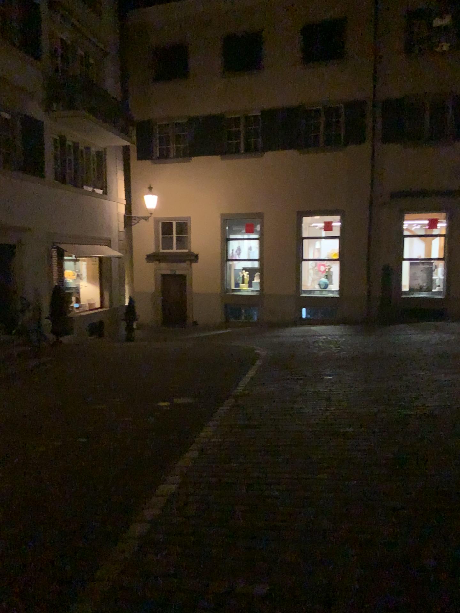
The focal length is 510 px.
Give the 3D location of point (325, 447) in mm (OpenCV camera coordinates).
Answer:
(875, 1339, 4602)

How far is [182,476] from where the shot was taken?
4.08 meters

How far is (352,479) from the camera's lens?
3883 mm

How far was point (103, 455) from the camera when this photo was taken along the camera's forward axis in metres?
4.54

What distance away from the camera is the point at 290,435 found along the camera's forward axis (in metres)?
4.98

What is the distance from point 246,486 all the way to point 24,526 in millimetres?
1561

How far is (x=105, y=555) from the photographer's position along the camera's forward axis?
287cm

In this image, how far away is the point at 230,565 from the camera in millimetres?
2777

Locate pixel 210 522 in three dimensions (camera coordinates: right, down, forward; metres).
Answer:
(-0.12, 1.44, 3.30)

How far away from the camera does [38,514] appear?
11.2ft

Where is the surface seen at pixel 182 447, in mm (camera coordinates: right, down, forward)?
(-439, 1386, 4766)

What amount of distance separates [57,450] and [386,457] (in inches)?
113

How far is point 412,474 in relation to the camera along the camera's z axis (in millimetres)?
3908

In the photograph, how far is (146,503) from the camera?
3605 mm
